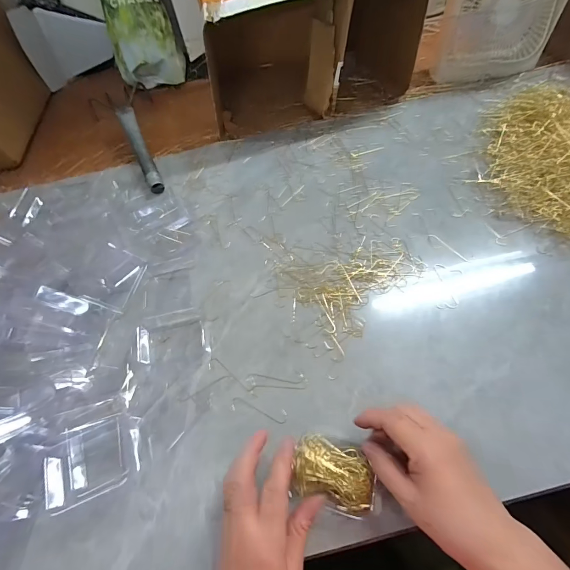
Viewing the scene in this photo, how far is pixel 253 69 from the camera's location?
735mm

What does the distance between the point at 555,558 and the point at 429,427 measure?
11.6 centimetres

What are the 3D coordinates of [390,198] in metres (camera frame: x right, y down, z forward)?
(0.158, -0.130, 0.503)

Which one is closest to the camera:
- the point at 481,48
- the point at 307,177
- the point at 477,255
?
the point at 477,255

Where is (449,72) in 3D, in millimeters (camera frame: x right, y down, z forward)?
(328, -422, 667)

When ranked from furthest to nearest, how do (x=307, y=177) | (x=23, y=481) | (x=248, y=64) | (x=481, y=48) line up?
1. (x=248, y=64)
2. (x=481, y=48)
3. (x=307, y=177)
4. (x=23, y=481)

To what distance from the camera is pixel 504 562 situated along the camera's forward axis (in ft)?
0.753

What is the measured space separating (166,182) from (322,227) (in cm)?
27.4

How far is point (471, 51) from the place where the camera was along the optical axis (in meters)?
0.635

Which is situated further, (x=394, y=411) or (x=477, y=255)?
(x=477, y=255)

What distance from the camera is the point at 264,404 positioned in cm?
36.5

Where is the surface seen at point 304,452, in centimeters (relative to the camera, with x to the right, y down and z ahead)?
(1.9, 15.9, 31.9)

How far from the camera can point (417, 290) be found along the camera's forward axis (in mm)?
419

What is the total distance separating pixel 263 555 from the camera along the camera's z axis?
247mm

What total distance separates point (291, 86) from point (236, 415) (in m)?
0.662

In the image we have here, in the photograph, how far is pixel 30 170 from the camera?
25.19 inches

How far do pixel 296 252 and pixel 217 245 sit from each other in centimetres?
11.6

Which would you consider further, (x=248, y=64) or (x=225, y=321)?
(x=248, y=64)

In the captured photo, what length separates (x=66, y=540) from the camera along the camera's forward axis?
0.320 metres

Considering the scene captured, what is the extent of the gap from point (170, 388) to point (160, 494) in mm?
104

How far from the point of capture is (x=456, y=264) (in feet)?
1.421

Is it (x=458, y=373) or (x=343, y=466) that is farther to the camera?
(x=458, y=373)

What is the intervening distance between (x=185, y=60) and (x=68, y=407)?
0.727m
